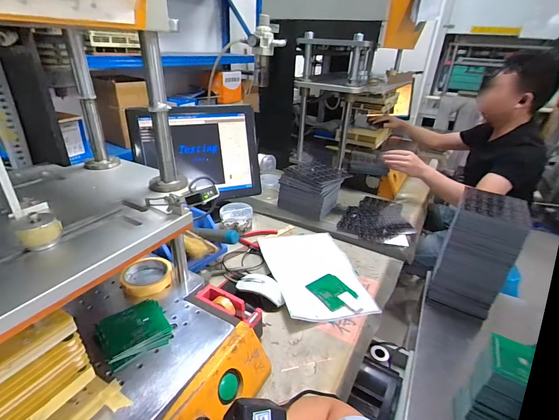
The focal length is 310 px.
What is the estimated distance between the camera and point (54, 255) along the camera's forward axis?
13.62 inches

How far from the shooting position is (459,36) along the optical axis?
6.717 ft

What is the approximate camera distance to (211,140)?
89.8 cm

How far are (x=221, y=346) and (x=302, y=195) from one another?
1.976 feet

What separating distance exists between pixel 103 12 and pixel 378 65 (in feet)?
4.567

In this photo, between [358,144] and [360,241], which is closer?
[360,241]

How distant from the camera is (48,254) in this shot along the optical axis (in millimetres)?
345

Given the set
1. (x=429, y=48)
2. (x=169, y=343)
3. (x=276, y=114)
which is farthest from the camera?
(x=429, y=48)

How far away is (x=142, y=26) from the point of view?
316 millimetres

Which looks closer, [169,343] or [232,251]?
[169,343]

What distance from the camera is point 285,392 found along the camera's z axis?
49.6 cm

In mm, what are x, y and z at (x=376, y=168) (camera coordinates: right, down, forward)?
(356, -152, 1120)

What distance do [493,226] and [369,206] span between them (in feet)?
1.448

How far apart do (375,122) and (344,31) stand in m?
0.583

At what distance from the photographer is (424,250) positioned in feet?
4.288

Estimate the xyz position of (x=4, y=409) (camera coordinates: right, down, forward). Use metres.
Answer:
(-0.275, 0.199, 0.307)

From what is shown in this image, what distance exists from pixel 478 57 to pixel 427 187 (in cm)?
166.1

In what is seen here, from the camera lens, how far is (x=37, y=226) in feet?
1.108

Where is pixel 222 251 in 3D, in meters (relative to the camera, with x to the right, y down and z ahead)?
(-0.141, 0.104, 0.763)

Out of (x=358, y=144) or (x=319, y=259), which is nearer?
(x=319, y=259)

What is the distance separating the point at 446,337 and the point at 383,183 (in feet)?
1.885

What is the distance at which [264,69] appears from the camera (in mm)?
1139

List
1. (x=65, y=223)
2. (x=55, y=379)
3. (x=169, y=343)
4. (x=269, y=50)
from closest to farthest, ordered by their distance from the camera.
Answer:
1. (x=55, y=379)
2. (x=65, y=223)
3. (x=169, y=343)
4. (x=269, y=50)
